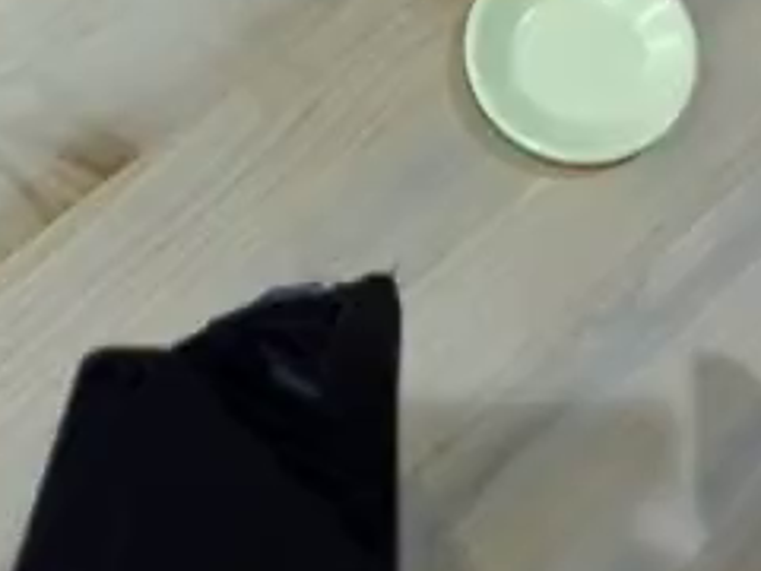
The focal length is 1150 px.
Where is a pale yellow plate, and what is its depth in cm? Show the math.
Location: (585, 55)
Edge pixels: (467, 53), (695, 53)
Span in pixels = 695 - 467 = 228 px
True span ≈ 7.8 cm
Depth = focal length · true span / span in pixels = 1150 · 7.8 / 228 = 39.3 cm
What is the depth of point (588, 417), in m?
0.375
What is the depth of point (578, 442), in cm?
37.3
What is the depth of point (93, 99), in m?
0.391
